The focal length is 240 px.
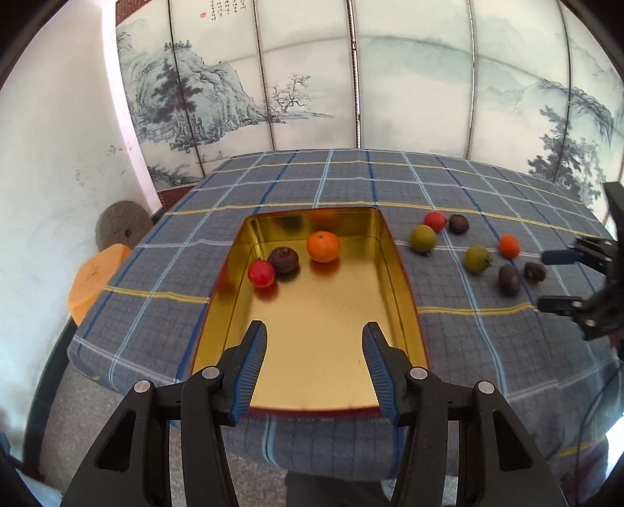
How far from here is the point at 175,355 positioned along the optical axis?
215mm

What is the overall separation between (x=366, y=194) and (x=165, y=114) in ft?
4.602

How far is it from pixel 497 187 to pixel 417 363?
0.545m

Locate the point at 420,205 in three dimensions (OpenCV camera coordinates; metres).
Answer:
(0.190, -0.103, 0.384)

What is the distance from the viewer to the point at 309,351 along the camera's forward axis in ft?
0.702

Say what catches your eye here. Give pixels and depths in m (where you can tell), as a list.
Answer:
- orange stool (94, 281)
- painted folding screen (296, 78): 0.837 m
- red fruit (260, 274): 0.262 m
- dark fruit (284, 260): 0.280 m
- checked tablecloth (351, 183): 0.462 m

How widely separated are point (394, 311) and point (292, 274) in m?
0.127

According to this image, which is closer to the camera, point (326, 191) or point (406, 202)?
point (406, 202)

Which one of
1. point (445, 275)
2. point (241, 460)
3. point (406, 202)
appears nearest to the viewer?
point (241, 460)

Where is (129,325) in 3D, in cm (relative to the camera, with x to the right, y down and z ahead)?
(-24.5, 8.2, 24.4)

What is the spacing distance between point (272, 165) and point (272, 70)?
71.4 cm

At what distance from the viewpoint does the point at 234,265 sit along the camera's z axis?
26.1 cm

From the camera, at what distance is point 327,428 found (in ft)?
0.522

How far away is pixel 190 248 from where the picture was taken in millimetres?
350

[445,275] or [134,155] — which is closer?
[445,275]

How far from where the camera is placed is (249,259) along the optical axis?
0.302 meters

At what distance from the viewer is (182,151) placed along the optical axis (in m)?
1.221

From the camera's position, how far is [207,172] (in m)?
1.319
